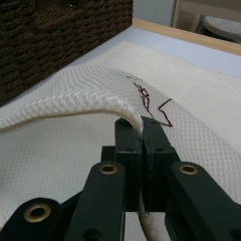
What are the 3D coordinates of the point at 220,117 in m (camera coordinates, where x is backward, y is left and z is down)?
(-0.253, -0.115, -0.003)

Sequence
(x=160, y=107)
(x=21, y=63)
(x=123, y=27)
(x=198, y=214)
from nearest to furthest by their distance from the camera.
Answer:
(x=198, y=214)
(x=160, y=107)
(x=21, y=63)
(x=123, y=27)

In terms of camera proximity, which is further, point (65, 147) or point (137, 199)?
point (65, 147)

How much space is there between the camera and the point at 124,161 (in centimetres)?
7.7

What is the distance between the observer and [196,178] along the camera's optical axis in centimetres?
6.5

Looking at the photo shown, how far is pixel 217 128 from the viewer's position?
24.1 centimetres

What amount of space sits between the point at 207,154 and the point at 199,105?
0.119 m

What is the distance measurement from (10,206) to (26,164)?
42mm

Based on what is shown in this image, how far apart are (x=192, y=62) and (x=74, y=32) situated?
18.5 centimetres

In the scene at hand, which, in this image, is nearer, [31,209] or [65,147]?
[31,209]

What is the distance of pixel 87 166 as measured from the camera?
20.7cm

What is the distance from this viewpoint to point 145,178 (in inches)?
3.20

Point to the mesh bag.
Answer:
(237, 124)

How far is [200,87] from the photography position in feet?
0.960

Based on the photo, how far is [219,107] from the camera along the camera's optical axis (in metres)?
0.266

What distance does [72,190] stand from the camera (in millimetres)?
189

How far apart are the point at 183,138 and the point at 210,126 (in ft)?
0.297

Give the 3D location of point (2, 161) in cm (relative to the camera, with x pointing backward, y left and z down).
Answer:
(-20.7, 11.3, 4.0)
